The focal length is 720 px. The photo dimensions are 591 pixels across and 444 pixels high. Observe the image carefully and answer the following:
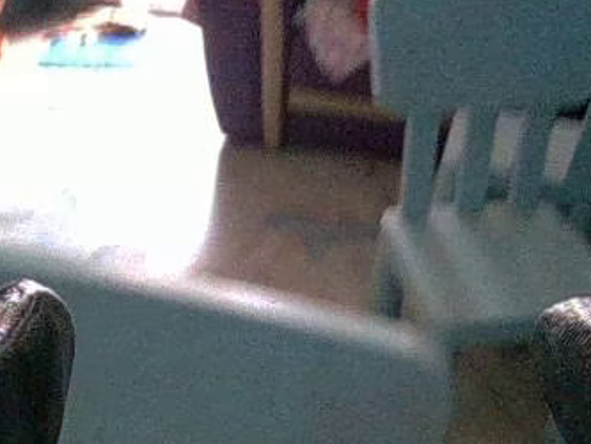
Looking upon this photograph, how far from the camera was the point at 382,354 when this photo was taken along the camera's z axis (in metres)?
0.375

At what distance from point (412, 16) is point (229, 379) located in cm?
74.7

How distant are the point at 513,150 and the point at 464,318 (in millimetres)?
434

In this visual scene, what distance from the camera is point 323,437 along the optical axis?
0.395m

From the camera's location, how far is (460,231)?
114.4 centimetres

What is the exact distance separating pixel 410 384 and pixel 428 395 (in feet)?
0.035

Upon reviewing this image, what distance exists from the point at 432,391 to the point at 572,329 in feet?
0.947

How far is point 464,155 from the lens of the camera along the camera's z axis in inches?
44.86

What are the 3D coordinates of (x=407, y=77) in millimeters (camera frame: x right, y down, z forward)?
(157, -203, 1056)

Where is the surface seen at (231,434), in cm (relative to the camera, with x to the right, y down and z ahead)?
(-3.6, 12.1, 40.7)

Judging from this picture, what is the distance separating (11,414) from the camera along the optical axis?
75 mm

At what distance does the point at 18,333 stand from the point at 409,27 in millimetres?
1000

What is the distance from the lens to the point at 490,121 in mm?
1128

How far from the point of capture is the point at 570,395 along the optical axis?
96 millimetres

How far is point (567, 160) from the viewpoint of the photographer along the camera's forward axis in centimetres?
133.0

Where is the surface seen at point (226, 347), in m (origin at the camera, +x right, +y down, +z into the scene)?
(-0.038, 0.068, 0.392)

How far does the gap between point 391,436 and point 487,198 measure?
0.934 metres

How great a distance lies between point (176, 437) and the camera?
0.416 meters
